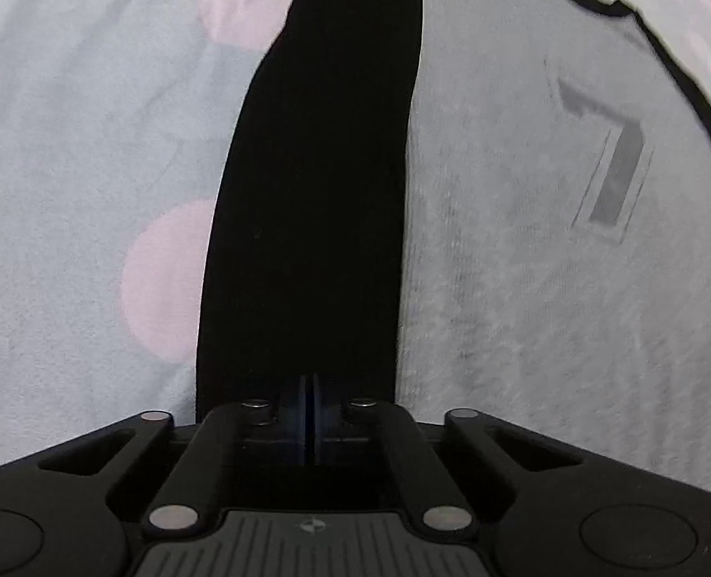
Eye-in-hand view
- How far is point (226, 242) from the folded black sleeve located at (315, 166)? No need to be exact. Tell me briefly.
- It's about 5 centimeters.
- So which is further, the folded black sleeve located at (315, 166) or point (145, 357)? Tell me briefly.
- The folded black sleeve located at (315, 166) sits farther back.
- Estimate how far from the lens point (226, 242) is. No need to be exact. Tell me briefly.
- Roughly 18 centimeters.
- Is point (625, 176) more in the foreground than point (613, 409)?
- Nope
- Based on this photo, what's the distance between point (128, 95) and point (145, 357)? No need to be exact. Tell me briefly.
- 12 centimeters or so.
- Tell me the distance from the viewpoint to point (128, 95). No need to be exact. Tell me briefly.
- It's roughly 18 centimeters from the lens.
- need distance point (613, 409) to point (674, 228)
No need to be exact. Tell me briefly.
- I'd say 14 centimeters.
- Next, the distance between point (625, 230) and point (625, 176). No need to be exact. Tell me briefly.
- approx 4 centimeters
